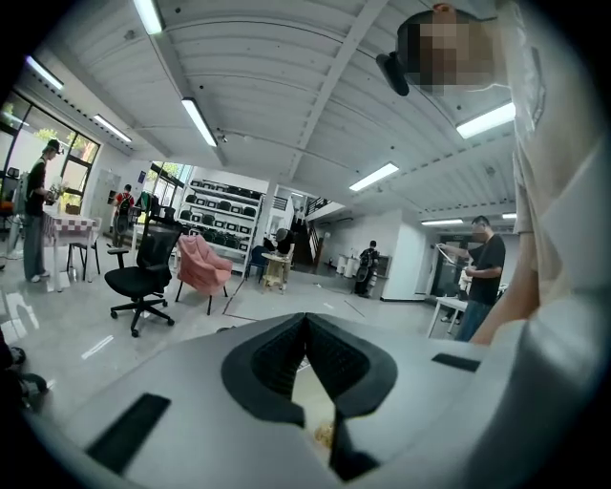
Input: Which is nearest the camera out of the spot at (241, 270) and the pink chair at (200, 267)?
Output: The pink chair at (200, 267) is in front.
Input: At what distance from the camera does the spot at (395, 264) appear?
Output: Around 3.76m.
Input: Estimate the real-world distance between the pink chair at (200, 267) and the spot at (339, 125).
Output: Roughly 2.64m.
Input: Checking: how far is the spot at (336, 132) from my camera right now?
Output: That's 1.86m.
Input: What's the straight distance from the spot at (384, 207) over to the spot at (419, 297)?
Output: Estimated: 3.34m.
